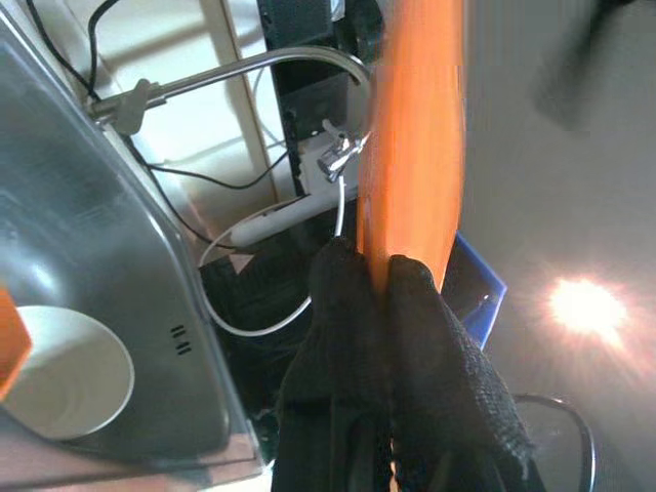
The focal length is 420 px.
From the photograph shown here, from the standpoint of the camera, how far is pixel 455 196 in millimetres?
167

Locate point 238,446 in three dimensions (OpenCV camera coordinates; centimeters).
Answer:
(-12.0, 25.9, 52.3)

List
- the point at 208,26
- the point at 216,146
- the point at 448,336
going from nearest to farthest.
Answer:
the point at 448,336 < the point at 208,26 < the point at 216,146

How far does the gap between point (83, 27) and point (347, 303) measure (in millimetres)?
531

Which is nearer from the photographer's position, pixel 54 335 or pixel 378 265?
pixel 378 265

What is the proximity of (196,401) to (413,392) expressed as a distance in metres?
0.529

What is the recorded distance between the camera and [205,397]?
20.88 inches

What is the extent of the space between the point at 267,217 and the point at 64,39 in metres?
0.379

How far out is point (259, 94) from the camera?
1.951ft

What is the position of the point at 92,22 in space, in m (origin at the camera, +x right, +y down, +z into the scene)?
(-0.265, -0.248, 0.448)

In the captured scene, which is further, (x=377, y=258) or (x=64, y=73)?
(x=64, y=73)

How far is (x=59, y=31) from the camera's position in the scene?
428 mm

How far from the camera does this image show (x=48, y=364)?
0.428 metres

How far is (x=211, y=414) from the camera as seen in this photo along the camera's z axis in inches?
20.37

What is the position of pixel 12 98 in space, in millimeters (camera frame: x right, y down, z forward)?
(-295, -136, 375)

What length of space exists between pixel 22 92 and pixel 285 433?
17.88 inches

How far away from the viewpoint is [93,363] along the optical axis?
0.442m

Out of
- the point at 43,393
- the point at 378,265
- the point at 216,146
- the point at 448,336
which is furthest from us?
the point at 216,146

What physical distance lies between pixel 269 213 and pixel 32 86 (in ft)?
1.340

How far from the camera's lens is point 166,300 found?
587 millimetres

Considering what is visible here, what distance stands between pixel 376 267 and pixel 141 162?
63.1 centimetres

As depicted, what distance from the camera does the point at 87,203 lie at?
0.510 m

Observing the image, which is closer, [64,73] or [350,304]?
[350,304]
